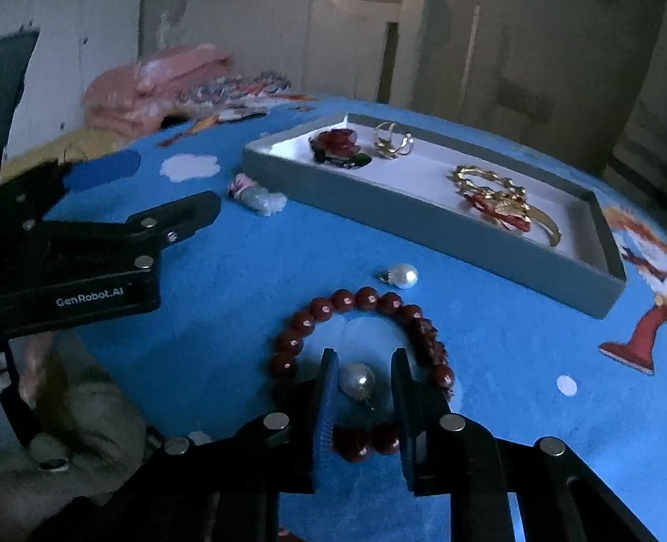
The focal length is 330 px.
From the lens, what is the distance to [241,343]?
0.142 metres

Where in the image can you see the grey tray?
(416, 229)

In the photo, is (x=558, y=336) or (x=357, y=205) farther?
(x=357, y=205)

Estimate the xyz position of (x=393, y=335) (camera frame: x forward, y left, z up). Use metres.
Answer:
(0.149, -0.028, -0.030)

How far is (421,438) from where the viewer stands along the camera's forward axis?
70 mm

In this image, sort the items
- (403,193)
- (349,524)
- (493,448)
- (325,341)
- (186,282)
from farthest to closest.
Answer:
1. (403,193)
2. (186,282)
3. (325,341)
4. (349,524)
5. (493,448)

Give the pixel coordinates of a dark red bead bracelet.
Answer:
(363,298)

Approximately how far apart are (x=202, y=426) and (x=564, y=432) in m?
0.154

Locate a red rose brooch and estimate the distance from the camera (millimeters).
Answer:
[339, 140], 302 millimeters

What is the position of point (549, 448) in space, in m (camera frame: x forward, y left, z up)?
(0.057, -0.051, -0.043)

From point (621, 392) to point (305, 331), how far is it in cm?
17.5

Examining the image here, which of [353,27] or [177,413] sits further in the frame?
[353,27]

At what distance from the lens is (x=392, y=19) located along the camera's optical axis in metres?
0.798

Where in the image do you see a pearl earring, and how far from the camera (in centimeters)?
(358, 380), 12.0 centimeters

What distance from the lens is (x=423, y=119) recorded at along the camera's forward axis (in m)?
0.496

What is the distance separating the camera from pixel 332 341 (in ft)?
0.474

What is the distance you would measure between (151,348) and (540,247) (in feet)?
0.697

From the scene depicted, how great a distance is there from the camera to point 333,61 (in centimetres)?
98.7

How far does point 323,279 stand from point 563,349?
5.50 inches

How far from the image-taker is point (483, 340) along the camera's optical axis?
0.148 m

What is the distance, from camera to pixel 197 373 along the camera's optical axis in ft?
0.419
